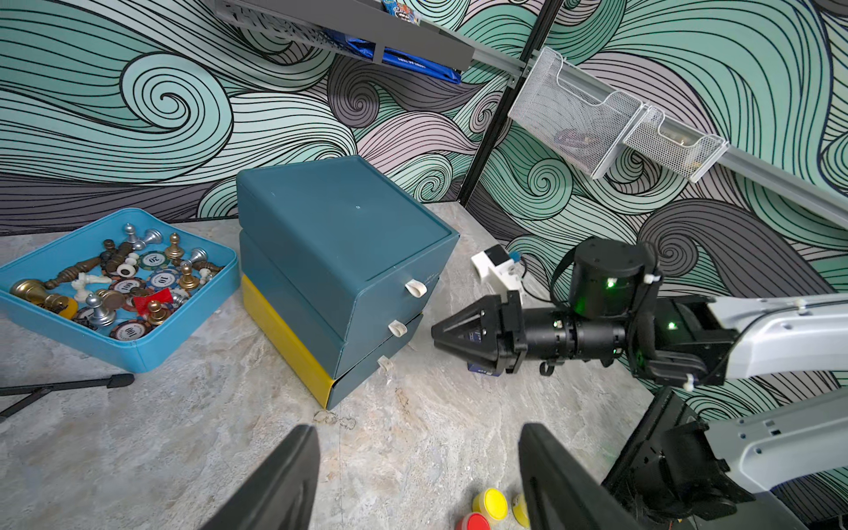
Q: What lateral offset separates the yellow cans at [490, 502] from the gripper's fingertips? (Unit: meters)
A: right 0.087
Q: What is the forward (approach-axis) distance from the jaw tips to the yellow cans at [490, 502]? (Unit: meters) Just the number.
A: 0.137
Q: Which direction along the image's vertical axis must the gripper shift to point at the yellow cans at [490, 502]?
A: down
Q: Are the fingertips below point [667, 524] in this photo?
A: no
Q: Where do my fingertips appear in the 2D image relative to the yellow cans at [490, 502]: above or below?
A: above
